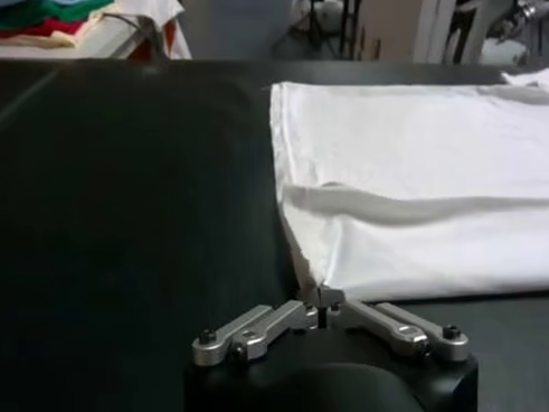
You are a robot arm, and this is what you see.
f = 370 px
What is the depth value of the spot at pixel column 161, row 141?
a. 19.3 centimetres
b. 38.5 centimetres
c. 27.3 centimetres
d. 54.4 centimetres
b. 38.5 centimetres
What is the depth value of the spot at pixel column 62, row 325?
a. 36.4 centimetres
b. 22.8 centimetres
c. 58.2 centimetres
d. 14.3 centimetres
b. 22.8 centimetres
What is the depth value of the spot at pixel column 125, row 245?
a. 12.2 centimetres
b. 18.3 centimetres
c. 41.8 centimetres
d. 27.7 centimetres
d. 27.7 centimetres
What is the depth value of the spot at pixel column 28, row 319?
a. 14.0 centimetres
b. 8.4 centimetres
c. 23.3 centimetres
c. 23.3 centimetres
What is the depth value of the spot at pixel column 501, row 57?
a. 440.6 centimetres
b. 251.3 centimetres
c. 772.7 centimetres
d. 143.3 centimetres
b. 251.3 centimetres
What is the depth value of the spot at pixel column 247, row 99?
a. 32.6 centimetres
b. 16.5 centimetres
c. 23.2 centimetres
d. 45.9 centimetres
d. 45.9 centimetres
